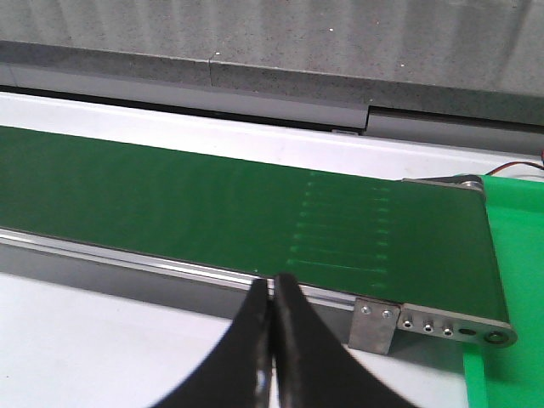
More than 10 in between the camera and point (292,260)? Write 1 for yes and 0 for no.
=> 1
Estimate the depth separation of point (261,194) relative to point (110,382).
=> around 3 in
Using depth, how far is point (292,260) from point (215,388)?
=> around 11 in
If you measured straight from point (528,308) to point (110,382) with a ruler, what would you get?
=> around 15 in
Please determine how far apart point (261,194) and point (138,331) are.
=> around 7 in
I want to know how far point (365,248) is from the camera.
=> around 14 in
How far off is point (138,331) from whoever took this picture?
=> around 15 in
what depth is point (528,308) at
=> around 15 in
